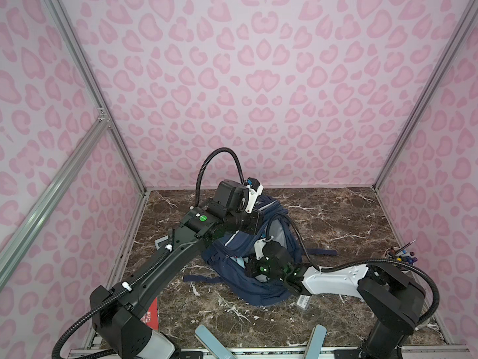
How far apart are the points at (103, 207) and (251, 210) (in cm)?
64.4
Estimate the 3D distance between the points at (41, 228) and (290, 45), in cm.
90.6
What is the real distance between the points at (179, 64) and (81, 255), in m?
0.734
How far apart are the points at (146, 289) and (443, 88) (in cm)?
110.0
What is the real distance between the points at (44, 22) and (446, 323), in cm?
157.1
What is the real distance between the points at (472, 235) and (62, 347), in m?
1.057
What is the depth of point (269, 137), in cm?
106.2
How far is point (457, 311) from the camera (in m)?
0.809
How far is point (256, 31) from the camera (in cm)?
78.1
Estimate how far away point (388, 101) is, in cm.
94.2
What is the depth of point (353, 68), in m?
0.858
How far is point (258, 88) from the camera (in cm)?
91.0
